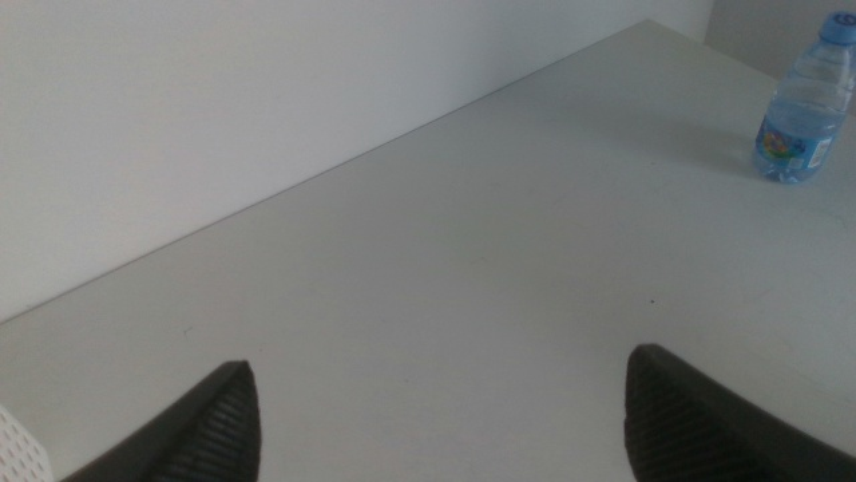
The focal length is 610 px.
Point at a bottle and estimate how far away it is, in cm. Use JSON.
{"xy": [807, 111], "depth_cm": 54.0}
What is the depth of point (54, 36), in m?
0.471
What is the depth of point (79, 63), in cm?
49.3
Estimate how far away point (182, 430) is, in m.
0.088
